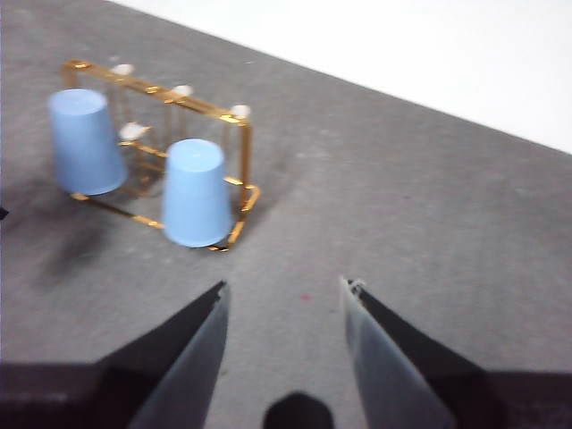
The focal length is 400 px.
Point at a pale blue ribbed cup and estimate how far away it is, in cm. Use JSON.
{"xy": [90, 165], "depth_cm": 46.5}
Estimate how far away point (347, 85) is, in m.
0.832
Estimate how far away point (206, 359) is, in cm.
10.2
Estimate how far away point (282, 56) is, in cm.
85.7
